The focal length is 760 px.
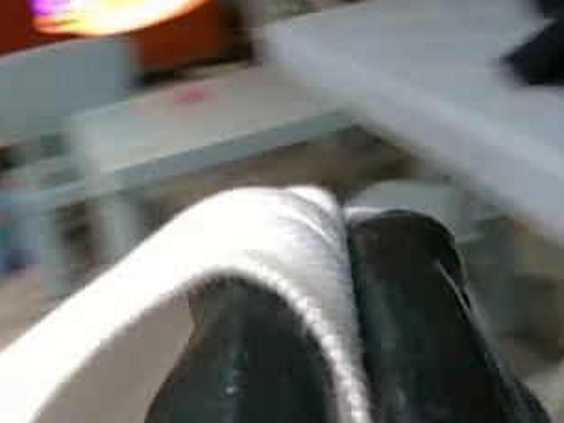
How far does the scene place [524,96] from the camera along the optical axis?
48.3 cm

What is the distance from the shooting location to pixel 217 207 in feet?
0.28

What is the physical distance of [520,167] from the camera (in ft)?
1.38

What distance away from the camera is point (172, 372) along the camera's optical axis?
6.5cm

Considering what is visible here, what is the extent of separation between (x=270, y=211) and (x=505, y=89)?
1.503 ft

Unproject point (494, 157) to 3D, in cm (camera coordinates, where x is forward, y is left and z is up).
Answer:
(44.9, -12.8, 3.2)

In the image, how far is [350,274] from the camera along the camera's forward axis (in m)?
0.08

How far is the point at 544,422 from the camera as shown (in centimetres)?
6.8

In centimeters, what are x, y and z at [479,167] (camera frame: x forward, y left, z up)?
(47.4, -12.6, 2.8)

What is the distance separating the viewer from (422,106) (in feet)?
1.75

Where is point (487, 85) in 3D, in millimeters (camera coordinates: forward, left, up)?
(523, -144, 88)

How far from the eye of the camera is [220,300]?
0.223 ft

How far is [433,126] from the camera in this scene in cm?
52.5
